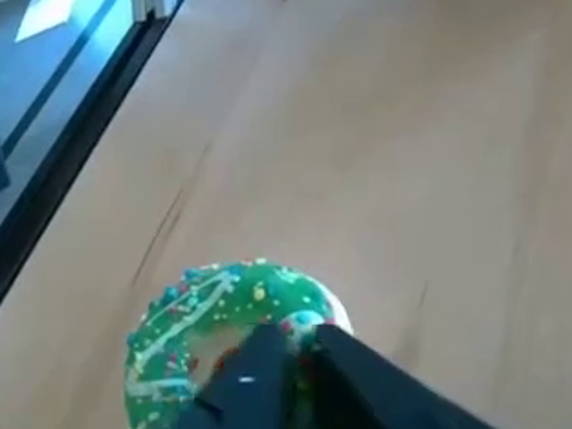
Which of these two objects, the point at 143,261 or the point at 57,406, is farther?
the point at 143,261

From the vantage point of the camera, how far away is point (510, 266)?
126mm

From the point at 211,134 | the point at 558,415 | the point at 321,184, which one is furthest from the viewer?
the point at 211,134

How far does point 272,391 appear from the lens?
0.251 feet

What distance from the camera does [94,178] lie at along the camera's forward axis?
0.202 meters

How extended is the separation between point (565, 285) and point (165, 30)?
0.639 ft

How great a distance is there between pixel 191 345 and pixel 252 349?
0.063 ft

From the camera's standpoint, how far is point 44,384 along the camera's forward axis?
0.150m

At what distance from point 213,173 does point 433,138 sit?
6.5cm

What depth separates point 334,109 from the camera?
0.586ft

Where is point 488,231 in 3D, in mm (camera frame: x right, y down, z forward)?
(44, 4, 133)

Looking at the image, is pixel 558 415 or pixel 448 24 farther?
pixel 448 24

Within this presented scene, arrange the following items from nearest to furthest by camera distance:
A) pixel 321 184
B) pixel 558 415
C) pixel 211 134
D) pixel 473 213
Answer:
pixel 558 415 → pixel 473 213 → pixel 321 184 → pixel 211 134

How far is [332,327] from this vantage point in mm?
104

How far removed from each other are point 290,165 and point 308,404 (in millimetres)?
85

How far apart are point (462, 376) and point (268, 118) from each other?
0.103 m

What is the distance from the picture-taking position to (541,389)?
0.108 metres

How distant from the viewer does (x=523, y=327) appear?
117 mm

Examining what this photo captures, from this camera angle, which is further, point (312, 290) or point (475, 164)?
point (475, 164)

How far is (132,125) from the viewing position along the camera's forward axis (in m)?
0.214

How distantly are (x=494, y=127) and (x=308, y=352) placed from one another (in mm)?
83

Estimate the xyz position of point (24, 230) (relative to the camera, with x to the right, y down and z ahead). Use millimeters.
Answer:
(-90, 5, 198)

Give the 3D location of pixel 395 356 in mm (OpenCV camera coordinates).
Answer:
(22, 29, 122)
